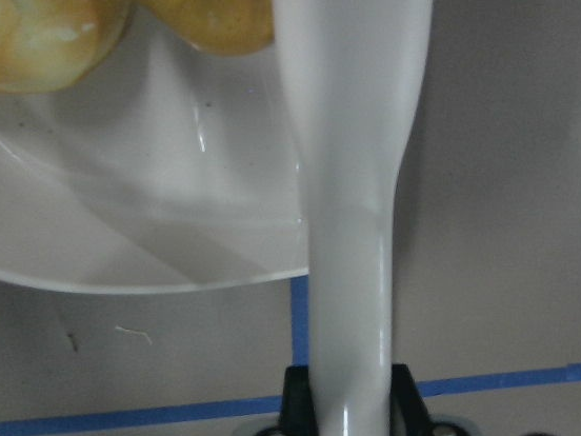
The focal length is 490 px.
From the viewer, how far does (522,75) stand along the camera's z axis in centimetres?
19.3

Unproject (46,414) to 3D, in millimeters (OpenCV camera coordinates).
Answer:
(-112, 90, 228)

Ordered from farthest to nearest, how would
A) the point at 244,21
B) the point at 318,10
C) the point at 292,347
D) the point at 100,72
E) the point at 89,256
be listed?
the point at 292,347, the point at 89,256, the point at 100,72, the point at 244,21, the point at 318,10

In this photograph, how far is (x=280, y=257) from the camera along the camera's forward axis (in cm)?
20.9

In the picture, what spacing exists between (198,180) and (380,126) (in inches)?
3.78

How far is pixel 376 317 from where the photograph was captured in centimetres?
12.9

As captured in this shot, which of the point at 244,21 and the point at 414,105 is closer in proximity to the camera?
the point at 414,105

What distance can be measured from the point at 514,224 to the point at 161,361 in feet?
0.561

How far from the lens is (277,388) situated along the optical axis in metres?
0.233

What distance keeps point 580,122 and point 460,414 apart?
0.154 metres

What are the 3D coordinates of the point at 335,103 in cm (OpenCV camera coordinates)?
(1.1, -2.9, 12.1)

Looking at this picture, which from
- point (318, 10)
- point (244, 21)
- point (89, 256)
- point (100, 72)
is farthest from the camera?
point (89, 256)

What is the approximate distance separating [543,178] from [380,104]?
12.5cm

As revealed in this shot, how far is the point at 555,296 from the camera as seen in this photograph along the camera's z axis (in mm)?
229

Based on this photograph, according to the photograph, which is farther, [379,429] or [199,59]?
[199,59]

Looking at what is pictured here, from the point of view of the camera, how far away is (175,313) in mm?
216

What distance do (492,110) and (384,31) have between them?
0.099 metres

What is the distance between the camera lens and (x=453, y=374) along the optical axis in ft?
0.784

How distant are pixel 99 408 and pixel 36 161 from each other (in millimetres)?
116

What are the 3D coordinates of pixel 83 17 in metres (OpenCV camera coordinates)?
(-0.061, -0.060, 0.147)

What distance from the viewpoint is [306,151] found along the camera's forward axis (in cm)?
12.8

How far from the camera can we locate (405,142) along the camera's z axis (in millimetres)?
128

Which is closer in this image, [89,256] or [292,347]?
[89,256]
